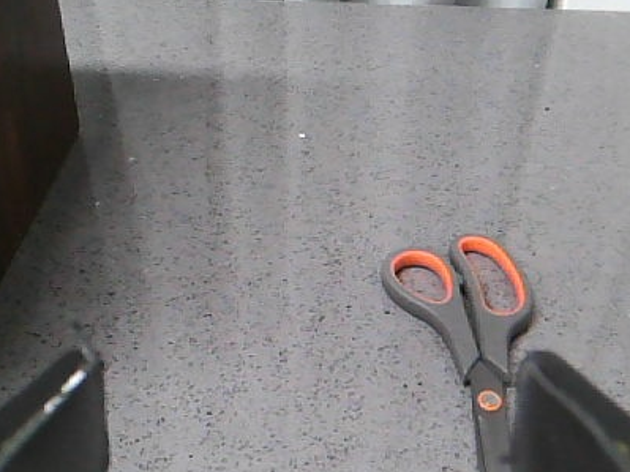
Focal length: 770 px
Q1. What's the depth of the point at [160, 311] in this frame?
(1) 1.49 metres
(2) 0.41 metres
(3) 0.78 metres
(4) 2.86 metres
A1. 2

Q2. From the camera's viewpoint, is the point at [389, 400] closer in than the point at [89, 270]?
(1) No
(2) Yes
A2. 2

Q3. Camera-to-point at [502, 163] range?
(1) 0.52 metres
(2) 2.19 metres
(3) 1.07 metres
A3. 1

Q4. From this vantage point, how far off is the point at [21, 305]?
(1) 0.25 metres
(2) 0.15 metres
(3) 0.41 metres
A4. 3

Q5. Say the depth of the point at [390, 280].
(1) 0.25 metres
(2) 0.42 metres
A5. 2

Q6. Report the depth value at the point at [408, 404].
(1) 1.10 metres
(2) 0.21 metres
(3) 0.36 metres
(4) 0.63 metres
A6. 3

